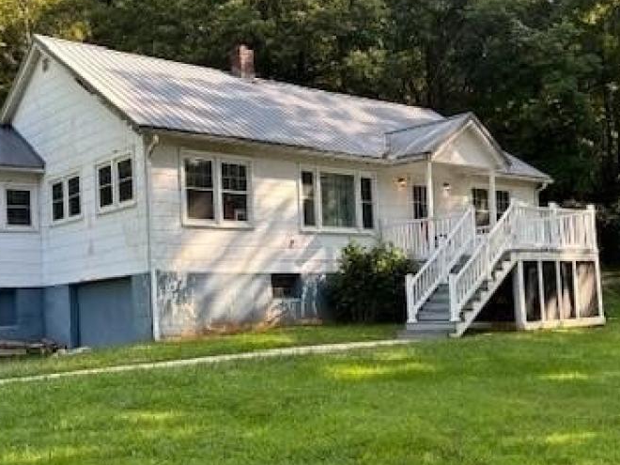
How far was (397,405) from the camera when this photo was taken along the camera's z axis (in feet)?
26.8

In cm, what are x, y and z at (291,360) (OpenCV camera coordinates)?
(-25, 171, 1143)

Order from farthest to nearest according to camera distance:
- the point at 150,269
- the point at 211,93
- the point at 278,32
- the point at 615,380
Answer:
the point at 278,32 > the point at 211,93 > the point at 150,269 > the point at 615,380

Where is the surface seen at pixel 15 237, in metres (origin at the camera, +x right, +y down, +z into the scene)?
(-6.57, 0.11, 19.10)

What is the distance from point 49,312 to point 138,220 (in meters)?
4.24

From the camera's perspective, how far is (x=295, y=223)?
729 inches

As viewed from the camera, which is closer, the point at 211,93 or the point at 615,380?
the point at 615,380

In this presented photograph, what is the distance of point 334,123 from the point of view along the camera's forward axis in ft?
68.8

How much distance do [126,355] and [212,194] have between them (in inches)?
182

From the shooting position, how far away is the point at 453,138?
1963cm

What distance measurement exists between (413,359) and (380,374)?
138cm

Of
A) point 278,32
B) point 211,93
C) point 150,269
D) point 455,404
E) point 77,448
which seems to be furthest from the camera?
point 278,32

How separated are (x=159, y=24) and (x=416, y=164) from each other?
609 inches

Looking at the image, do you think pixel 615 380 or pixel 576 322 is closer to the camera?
pixel 615 380

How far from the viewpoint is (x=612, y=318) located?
20.3 meters

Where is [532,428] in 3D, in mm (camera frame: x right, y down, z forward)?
(1836, 1625, 7084)

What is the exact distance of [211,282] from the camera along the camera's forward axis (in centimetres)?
1692

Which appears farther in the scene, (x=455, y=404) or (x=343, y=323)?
(x=343, y=323)

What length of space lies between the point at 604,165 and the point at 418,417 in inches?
1168

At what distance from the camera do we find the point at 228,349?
44.4 feet

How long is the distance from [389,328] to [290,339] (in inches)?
119

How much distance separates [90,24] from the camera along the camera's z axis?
114 feet

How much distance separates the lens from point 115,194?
17286 mm
